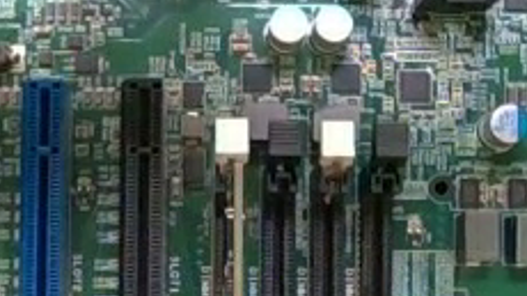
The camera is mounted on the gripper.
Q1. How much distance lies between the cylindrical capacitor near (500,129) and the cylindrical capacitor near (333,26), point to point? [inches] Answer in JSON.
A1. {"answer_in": 1.6}

